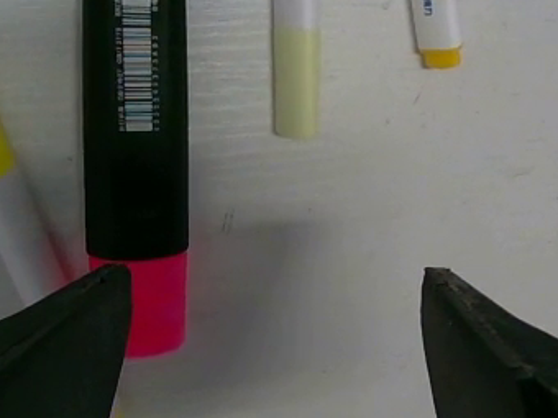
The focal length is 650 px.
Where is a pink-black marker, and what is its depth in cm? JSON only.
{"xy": [135, 45], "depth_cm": 15.3}
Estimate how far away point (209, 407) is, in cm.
22.1
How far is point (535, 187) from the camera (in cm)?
22.8
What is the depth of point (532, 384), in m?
0.080
